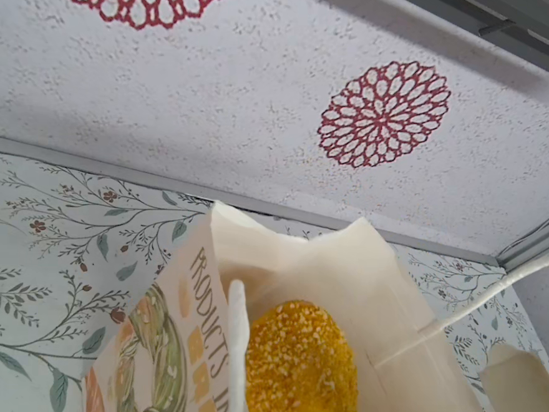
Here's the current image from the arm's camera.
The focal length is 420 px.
Prompt: 13 centimeters: is the spot at 144,354 farther than that from the camera? Answer in JSON.
Response: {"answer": true}

Prompt: Estimate how far from the lens the spot at 221,130 is. (in centimetres) Answer in JSON.
Response: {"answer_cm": 55.1}

Prompt: Of the spot at 112,367 and the spot at 509,202, which lies nearer to the camera? Answer in JSON.
Response: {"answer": "spot at 112,367"}

Prompt: Measure the straight-line distance from the spot at 126,404 to the spot at 15,105. (in centimetres) Answer in JSON.
Response: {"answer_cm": 37.6}

Prompt: Tell me how far into the scene the spot at 15,105 sits, measured from the camera. (in centimetres) Answer in JSON.
Response: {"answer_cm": 46.2}

Prompt: What is the depth value of the spot at 126,404, in centimetres? Answer in JSON.
Response: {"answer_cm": 25.2}

Prompt: Estimate how far from the lens the spot at 215,411 is. (in centimetres) Answer in JSON.
Response: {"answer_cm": 16.2}

